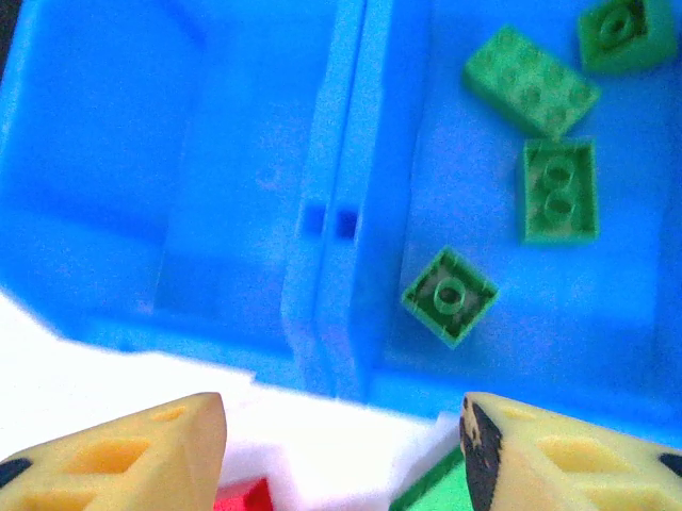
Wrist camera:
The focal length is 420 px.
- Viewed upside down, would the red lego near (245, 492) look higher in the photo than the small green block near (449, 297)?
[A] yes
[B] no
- [A]
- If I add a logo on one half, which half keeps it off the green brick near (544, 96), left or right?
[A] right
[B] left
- [B]
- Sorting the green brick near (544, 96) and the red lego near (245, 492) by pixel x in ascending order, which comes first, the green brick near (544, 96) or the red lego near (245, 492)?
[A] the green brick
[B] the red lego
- [B]
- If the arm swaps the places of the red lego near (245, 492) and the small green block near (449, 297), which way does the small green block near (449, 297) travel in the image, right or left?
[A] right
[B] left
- [B]
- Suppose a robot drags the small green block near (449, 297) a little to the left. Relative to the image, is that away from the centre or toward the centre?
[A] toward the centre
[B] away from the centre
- [A]
